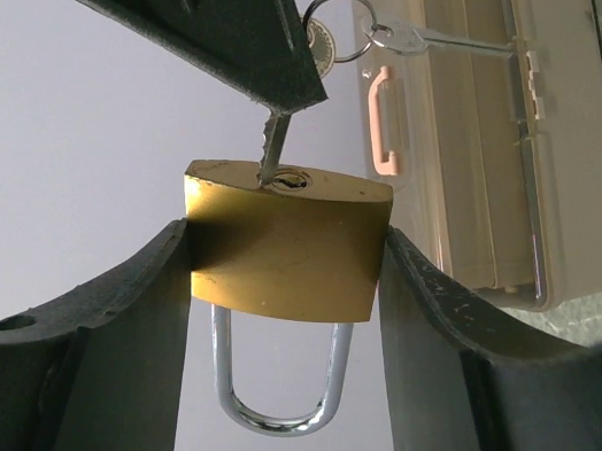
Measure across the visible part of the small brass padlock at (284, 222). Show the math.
Real size ≈ 4.3 cm
Edges: (274, 316), (291, 167)
Apparent size = √((291 − 274)² + (316 − 167)²) = 150 px
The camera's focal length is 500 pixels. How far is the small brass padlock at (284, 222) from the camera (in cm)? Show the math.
Depth = focal length × real size / apparent size = 500 × 4.3 / 150 = 14.3 cm
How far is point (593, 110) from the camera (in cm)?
49.8
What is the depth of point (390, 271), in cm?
12.6
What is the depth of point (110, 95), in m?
0.697
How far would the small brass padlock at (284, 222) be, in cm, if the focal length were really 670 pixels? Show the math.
Depth = focal length × real size / apparent size = 670 × 4.3 / 150 = 19.2 cm
